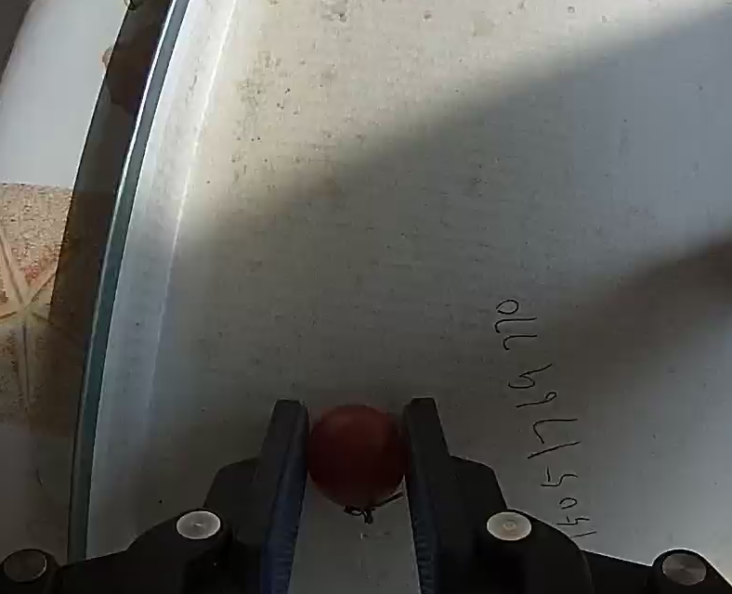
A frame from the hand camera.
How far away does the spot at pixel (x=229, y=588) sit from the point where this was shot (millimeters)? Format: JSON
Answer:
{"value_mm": 73}
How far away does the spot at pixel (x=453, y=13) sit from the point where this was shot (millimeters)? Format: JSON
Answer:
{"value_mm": 143}
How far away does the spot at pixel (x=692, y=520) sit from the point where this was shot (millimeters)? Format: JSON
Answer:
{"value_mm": 129}
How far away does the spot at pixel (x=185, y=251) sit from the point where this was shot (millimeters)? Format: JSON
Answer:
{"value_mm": 138}
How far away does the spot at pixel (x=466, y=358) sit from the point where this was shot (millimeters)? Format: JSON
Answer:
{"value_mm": 133}
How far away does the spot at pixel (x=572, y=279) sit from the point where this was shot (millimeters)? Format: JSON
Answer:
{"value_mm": 135}
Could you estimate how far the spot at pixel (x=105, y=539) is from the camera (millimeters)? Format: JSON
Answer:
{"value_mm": 112}
